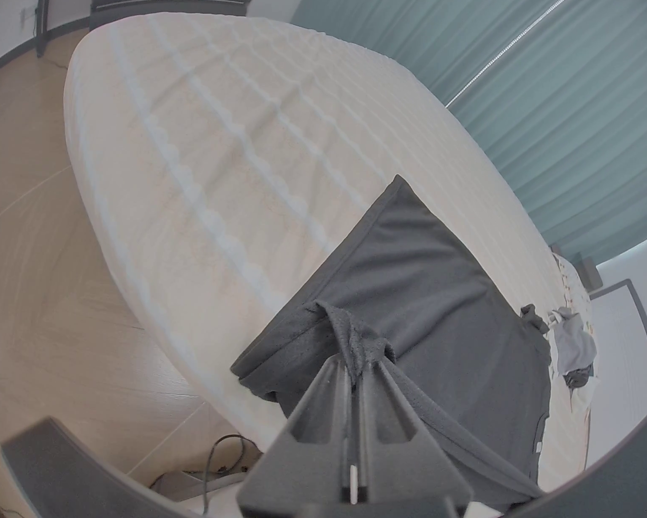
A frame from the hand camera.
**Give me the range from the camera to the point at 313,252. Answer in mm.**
Maybe 199 millimeters.

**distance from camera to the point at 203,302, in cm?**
14.7 centimeters.

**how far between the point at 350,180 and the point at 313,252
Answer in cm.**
My estimate is 11.6 centimeters.

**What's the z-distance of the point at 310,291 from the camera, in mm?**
That's 181 millimeters.

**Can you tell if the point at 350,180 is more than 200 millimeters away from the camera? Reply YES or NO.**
YES

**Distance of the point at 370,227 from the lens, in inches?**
I'd say 9.4 inches.

